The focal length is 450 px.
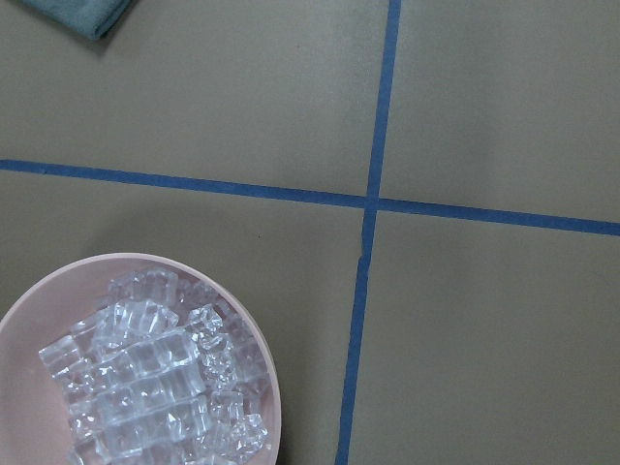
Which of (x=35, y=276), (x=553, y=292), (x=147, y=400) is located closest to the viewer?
(x=147, y=400)

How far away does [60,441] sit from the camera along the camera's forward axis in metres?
0.335

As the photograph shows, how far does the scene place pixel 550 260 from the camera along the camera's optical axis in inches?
13.89

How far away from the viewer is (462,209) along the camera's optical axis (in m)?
0.361

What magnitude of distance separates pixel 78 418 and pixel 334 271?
0.222 metres

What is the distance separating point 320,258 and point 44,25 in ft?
1.077

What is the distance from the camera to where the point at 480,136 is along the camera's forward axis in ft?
1.191

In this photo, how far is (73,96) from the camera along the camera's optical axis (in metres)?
0.399

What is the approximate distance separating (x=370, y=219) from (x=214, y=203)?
0.434 feet

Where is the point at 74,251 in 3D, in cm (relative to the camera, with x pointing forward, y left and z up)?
(39.1, 20.7, -1.8)

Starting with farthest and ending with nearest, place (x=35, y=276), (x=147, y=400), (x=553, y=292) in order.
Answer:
(x=35, y=276), (x=553, y=292), (x=147, y=400)

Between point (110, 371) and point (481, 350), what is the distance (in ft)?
0.922

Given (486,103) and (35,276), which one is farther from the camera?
(35,276)

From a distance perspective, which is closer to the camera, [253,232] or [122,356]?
[122,356]

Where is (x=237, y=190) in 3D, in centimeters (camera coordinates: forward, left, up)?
(38.0, 6.2, 3.5)

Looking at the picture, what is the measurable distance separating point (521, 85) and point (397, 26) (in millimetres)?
112

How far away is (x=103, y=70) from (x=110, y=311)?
219mm

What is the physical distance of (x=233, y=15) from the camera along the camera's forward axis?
0.389 meters

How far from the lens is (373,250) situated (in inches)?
14.43

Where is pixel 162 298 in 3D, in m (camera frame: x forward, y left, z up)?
(0.319, 0.106, -0.048)

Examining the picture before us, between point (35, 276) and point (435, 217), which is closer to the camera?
point (435, 217)

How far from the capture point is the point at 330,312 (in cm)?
36.7

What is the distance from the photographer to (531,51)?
363 millimetres
